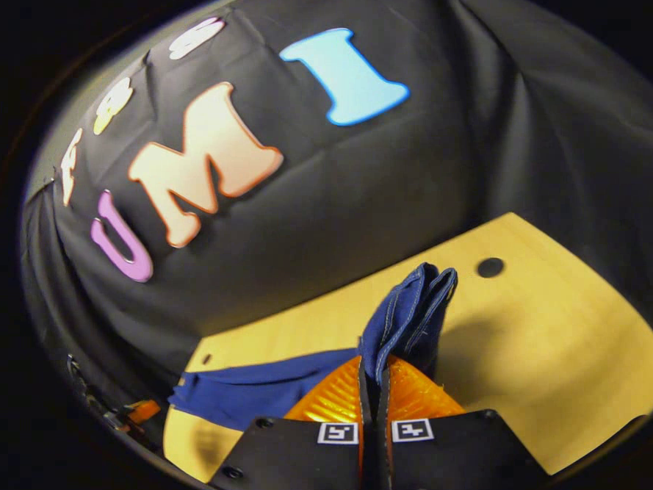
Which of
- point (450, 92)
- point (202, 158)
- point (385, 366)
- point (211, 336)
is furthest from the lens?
point (211, 336)

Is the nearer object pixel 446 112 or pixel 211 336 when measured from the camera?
pixel 446 112

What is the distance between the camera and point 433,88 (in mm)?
309

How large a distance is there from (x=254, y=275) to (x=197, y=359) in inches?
19.33

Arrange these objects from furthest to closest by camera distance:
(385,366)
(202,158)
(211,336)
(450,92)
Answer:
1. (211,336)
2. (202,158)
3. (450,92)
4. (385,366)

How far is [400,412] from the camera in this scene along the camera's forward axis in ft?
0.227

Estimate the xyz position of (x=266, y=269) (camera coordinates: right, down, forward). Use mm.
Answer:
(-141, 64, 532)

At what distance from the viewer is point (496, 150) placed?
1.198ft

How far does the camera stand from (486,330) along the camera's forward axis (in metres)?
0.244

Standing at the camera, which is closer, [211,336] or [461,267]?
[461,267]

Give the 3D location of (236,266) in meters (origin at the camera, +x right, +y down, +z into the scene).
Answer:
(-0.216, 0.054, 0.532)

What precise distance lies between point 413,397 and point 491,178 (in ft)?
1.676

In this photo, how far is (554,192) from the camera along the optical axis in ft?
1.035

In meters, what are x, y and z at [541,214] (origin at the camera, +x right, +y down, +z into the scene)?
(0.474, -0.089, 0.359)

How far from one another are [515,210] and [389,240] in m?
0.310

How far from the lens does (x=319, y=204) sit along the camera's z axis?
0.444 metres

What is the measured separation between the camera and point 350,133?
385 millimetres

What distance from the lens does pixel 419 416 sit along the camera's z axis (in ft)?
0.207

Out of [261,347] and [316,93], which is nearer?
[316,93]

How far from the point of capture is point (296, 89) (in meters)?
0.341

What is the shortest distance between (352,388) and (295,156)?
0.423 meters

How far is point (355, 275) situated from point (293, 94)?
0.455m

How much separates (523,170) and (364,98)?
37.0cm
